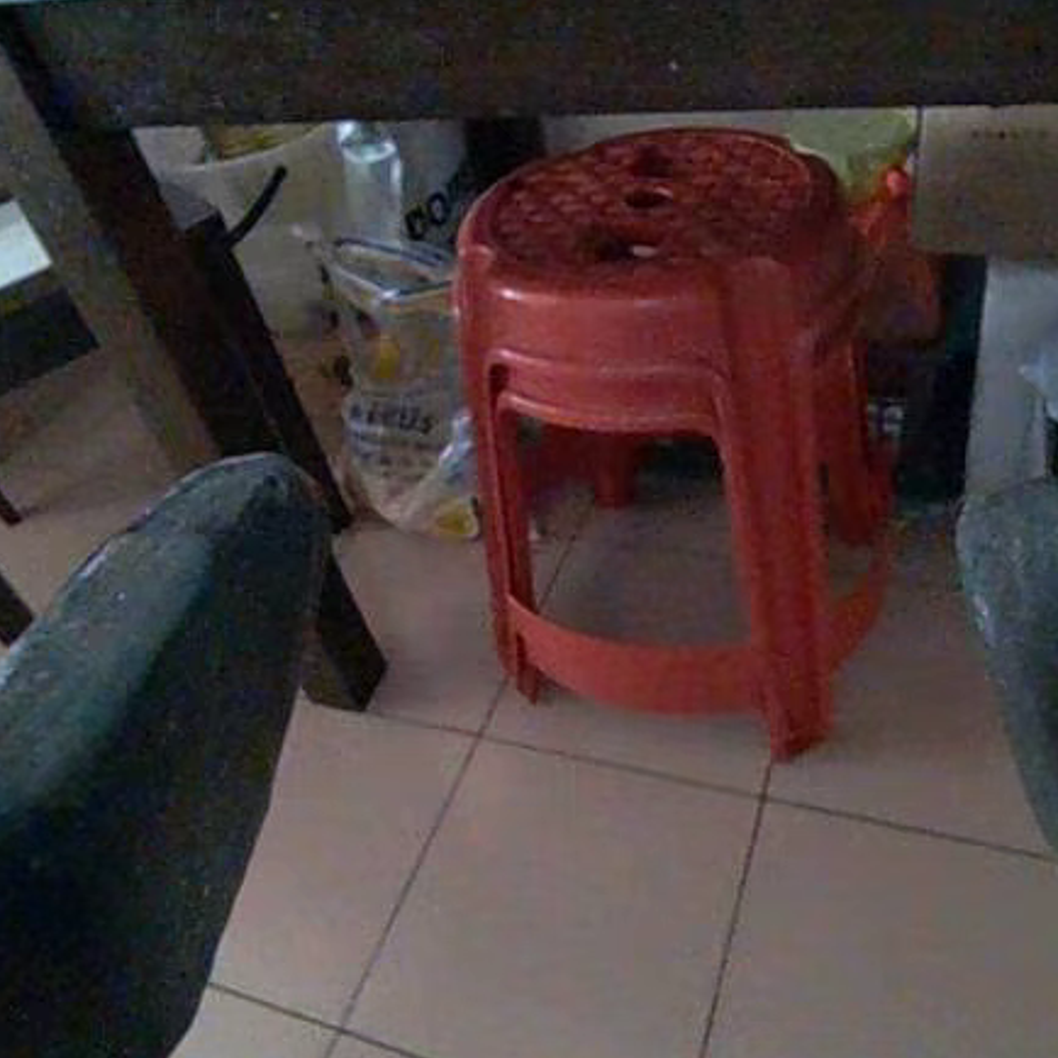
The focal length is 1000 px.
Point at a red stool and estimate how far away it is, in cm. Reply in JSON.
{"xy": [661, 281], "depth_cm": 65.1}
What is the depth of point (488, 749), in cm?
95.5
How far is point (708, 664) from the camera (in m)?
0.82
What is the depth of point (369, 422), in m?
1.12
